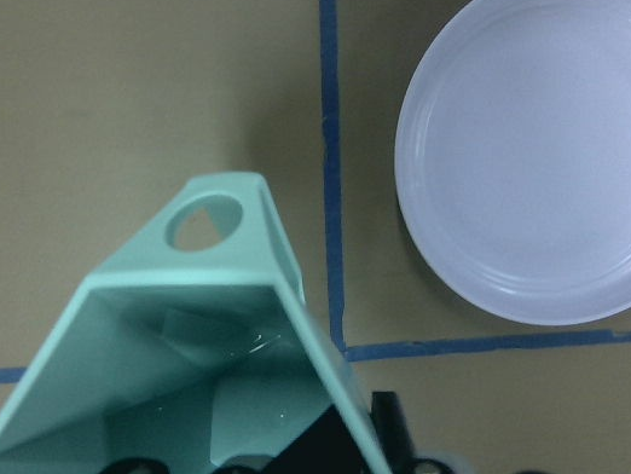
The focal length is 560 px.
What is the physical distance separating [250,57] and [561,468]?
1.096 ft

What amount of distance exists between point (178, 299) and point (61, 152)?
181mm

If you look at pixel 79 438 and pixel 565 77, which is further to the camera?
pixel 565 77

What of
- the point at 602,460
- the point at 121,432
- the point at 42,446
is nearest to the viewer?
the point at 42,446

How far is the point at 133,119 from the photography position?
1.048 ft

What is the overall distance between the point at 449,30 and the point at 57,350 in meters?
0.249

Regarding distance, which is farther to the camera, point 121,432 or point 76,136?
point 76,136

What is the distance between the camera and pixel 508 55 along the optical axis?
1.052 feet

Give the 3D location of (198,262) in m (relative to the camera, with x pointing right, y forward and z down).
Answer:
(-0.039, 0.189, 0.009)

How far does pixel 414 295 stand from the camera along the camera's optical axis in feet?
1.151

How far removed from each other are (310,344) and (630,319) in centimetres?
28.2

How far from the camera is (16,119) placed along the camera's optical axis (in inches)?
12.40

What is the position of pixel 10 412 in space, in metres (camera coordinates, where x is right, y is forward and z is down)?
(-0.073, 0.134, 0.042)

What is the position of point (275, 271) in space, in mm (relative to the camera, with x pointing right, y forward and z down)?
(-14, 193, 12)

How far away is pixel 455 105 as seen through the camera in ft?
1.059

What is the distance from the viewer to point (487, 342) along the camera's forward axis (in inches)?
14.17

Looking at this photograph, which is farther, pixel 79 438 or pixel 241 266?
pixel 241 266

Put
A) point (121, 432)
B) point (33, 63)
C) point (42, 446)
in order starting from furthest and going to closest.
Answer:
point (33, 63) → point (121, 432) → point (42, 446)

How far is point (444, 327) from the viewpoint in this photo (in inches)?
14.02

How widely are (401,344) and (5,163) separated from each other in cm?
26.0

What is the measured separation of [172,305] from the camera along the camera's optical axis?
189 mm

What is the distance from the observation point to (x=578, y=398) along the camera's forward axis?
37.1 cm

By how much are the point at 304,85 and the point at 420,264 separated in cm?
12.9
